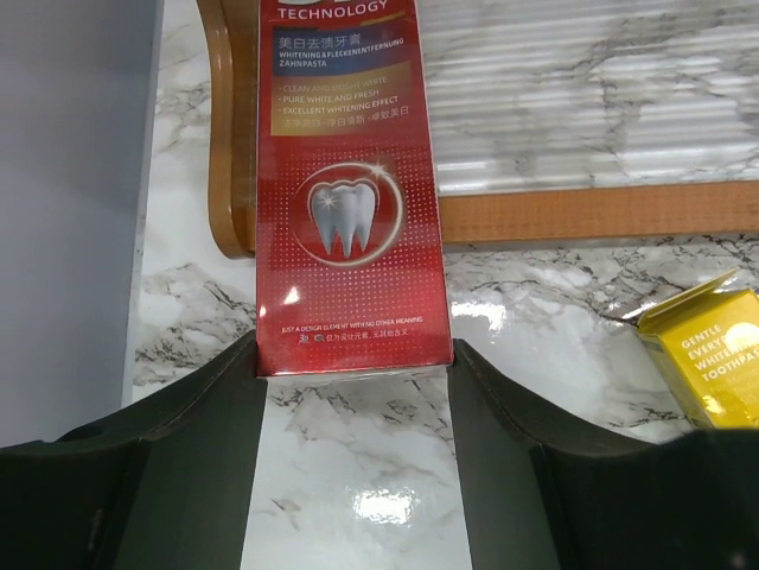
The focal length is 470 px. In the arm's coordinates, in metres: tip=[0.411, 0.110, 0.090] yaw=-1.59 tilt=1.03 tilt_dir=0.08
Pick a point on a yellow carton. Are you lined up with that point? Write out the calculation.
Yellow carton: pixel (700, 335)
Going straight down, the gripper lands at: (362, 349)
Gap right in the image ≈ 0.118 m
Gap up in the image ≈ 0.005 m
Image right, in the arm's axes = (cos(yaw), sin(yaw)) = (cos(-1.59), sin(-1.59)) = (-0.019, -1.000)
Image up, in the arm's axes = (-sin(yaw), cos(yaw)) = (1.000, -0.019)
Move = gap right · image right + gap up · image up = 0.118 · (-0.019, -1.000) + 0.005 · (1.000, -0.019) = (0.003, -0.118) m
Target = tip + move = (0.411, 0.110) + (0.003, -0.118) = (0.414, -0.008) m
Distance to move = √(0.003² + (-0.118)²) = 0.118 m
Lined up (within 0.02 m)? 0.118 ≥ 0.02, so no
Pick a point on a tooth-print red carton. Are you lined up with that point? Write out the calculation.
Tooth-print red carton: pixel (351, 287)
Going straight down, the gripper lands at: (362, 349)
Gap right in the image ≈ 0.000 m
Gap up in the image ≈ 0.018 m
Image right, in the arm's axes = (cos(yaw), sin(yaw)) = (cos(-1.59), sin(-1.59)) = (-0.019, -1.000)
Image up, in the arm's axes = (-sin(yaw), cos(yaw)) = (1.000, -0.019)
Move = gap right · image right + gap up · image up = 0.000 · (-0.019, -1.000) + 0.018 · (1.000, -0.019) = (0.018, 0.000) m
Target = tip + move = (0.411, 0.110) + (0.018, 0.000) = (0.429, 0.110) m
Distance to move = √(0.018² + 0.000²) = 0.018 m
Lined up (within 0.02 m)? 0.018 < 0.02, so yes
